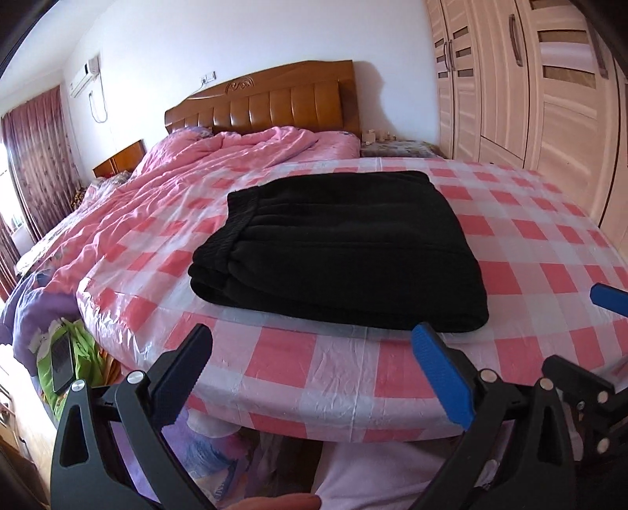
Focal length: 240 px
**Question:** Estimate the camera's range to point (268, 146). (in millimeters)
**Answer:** Maybe 1112 millimeters.

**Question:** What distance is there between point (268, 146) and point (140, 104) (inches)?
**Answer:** Best guess: 82.1 inches.

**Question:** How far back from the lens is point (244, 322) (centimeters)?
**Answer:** Its depth is about 24.0 centimeters.

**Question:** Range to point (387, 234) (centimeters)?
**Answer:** 20.9 centimeters from the camera.

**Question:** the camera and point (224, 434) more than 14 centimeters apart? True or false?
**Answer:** true

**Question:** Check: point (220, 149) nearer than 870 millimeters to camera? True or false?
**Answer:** false

